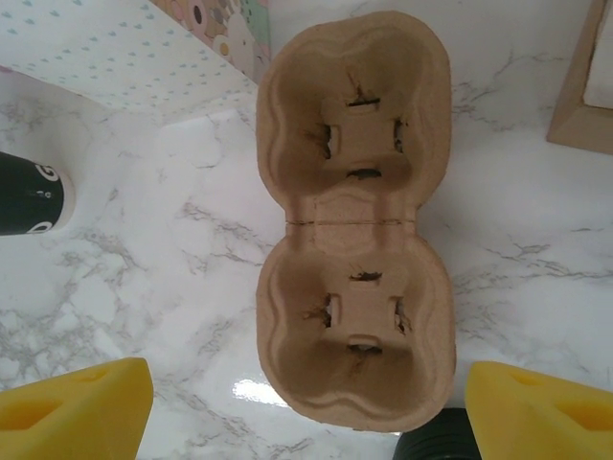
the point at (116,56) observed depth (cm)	19.9
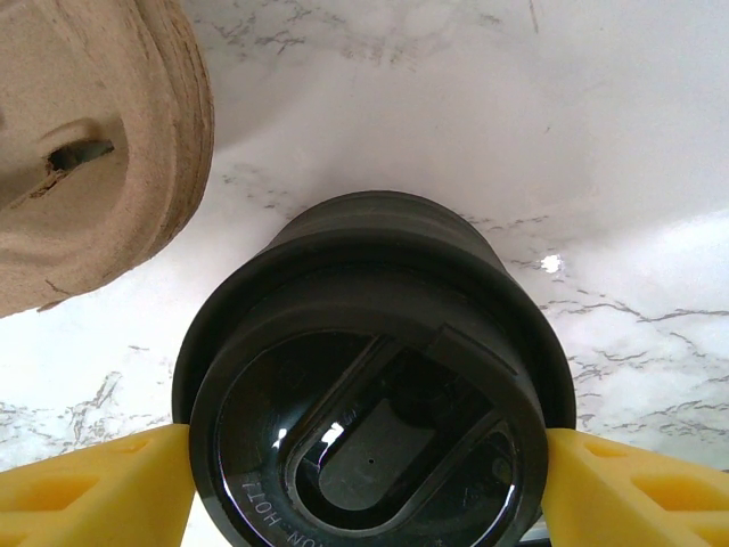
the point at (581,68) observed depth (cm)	12.3
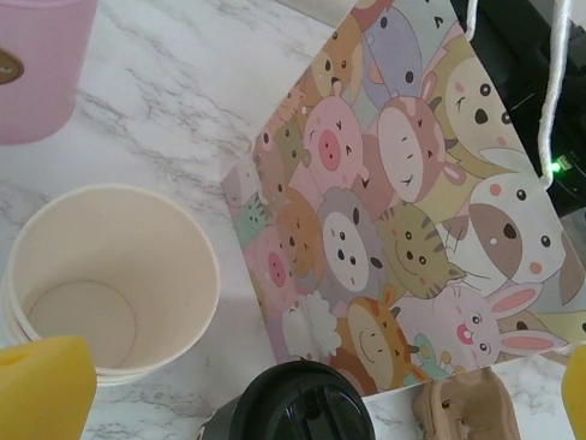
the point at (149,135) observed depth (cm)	41.7
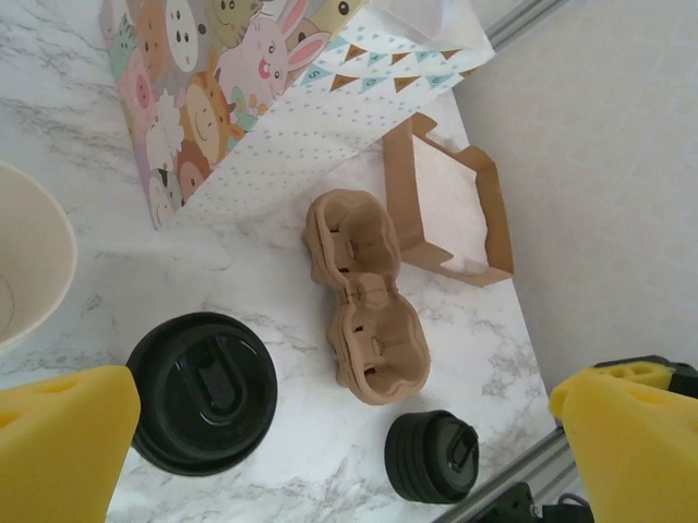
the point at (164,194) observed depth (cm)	33.8
